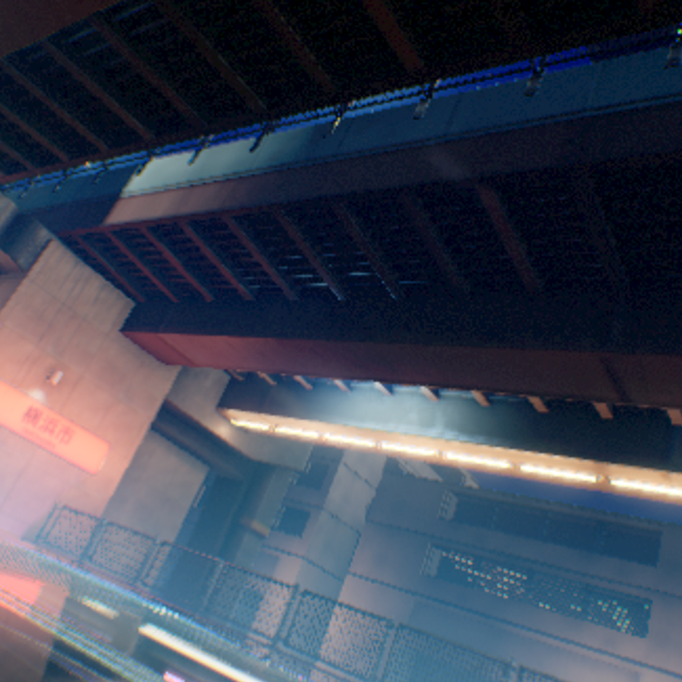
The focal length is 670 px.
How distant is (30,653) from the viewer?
6.61 feet

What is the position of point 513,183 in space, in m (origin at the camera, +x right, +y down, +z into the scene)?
(3.17, -2.91, 12.10)

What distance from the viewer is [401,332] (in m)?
15.7

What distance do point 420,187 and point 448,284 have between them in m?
3.47

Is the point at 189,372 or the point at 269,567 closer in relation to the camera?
the point at 189,372

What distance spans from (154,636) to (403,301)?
36.4ft

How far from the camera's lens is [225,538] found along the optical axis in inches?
1148

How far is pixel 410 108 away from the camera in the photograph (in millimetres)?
14275

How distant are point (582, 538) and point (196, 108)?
28.7 m

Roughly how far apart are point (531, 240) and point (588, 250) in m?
1.09

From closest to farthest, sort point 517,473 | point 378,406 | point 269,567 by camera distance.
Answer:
1. point 517,473
2. point 378,406
3. point 269,567

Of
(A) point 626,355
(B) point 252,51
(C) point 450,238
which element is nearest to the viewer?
(B) point 252,51

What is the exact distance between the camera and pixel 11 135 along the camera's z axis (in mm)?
17518

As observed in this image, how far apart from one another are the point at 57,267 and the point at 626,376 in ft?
54.7

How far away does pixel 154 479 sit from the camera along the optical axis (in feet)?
90.6

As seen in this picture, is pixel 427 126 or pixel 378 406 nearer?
pixel 427 126

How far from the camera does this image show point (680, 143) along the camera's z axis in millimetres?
9809

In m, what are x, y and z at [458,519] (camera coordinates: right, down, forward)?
(6.52, 9.72, 37.54)

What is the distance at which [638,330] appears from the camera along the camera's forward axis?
40.8 ft

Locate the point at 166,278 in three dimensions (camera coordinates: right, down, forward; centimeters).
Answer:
(-553, -206, 2146)

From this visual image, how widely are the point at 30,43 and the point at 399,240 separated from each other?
26.6 feet

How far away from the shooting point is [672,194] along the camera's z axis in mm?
10936

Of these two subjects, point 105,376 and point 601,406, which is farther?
point 105,376
